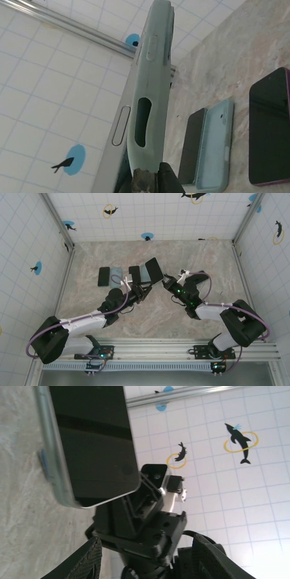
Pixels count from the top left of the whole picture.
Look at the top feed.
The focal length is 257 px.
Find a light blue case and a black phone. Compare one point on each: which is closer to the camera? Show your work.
Light blue case: pixel (216, 146), depth ≈ 41.7 cm
Black phone: pixel (195, 146), depth ≈ 47.4 cm
Compare the depths: 41.7 < 47.4
Answer: light blue case
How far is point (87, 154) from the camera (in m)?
0.716
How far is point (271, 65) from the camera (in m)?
0.377
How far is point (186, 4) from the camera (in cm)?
62.8
